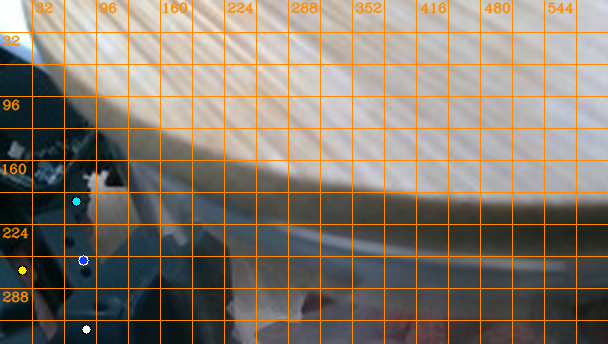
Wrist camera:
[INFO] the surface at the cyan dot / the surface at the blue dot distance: 0.8 inches
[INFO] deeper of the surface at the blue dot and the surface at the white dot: The surface at the blue dot
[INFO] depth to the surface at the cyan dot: 7.3 inches
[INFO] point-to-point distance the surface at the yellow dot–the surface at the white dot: 4.6 inches
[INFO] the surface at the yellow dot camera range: 6.8 inches
